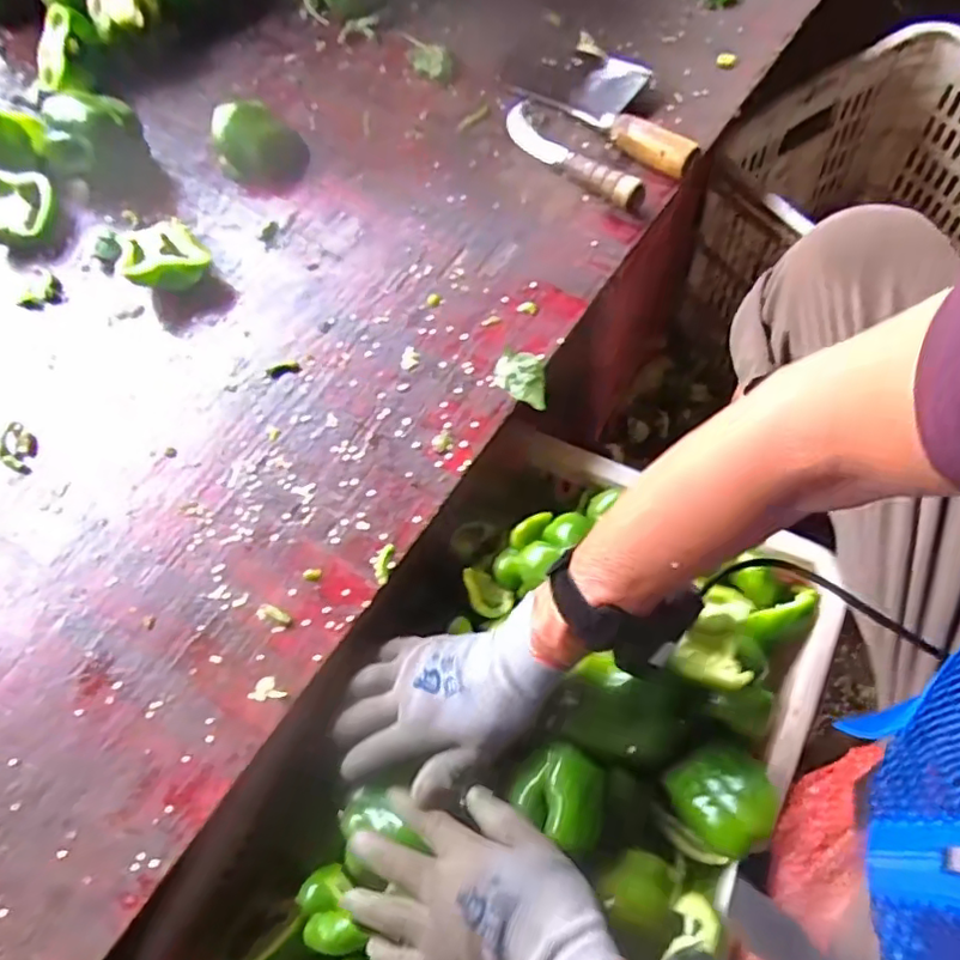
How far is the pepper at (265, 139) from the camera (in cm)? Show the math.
Opposite edges: (212, 144), (306, 144)
Real size across the line of sight ≈ 9.0 cm
Size in pixels = 306 − 212 = 94 px
Focal length ≈ 680 px
Depth = focal length × real size ÷ size in pixels = 680 × 9.0 ÷ 94 = 65.1 cm
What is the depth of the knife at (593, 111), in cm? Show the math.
Opposite edges: (511, 83), (678, 179)
Real size across the line of sight ≈ 18.3 cm
Size in pixels = √((678 − 511)² + (179 − 83)²) = 193 px
Depth = focal length × real size ÷ size in pixels = 680 × 18.3 ÷ 193 = 64.5 cm
